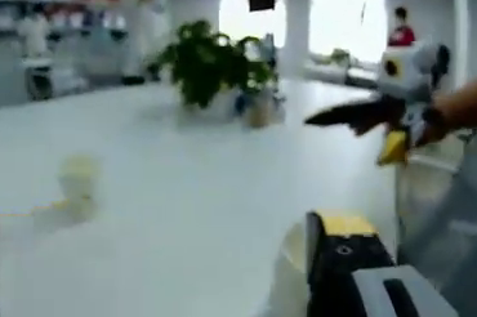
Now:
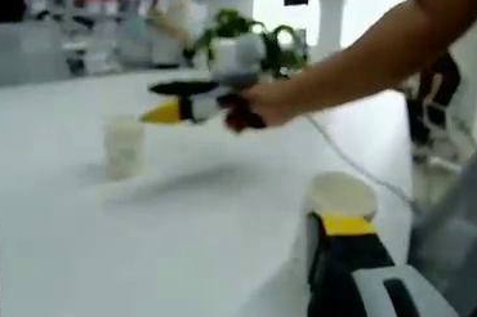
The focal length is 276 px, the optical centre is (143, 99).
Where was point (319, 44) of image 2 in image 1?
[286, 47]
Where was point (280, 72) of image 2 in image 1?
[247, 86]
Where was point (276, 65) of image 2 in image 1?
[243, 78]
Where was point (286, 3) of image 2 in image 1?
[252, 8]
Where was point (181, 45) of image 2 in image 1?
[145, 60]
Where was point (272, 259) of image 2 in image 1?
[251, 297]
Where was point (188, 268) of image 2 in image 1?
[162, 316]
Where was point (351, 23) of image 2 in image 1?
[318, 26]
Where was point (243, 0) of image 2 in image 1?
[208, 8]
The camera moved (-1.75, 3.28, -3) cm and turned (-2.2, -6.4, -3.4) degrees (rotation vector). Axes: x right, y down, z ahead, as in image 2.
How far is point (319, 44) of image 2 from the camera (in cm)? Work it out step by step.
Match in image 1: (286, 47)
Lens distortion: too large to triangulate
Depth by eye: about 453.1 cm
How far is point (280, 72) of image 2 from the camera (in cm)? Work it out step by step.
Match in image 1: (247, 86)
Lens distortion: too large to triangulate
Depth by eye: about 79.6 cm
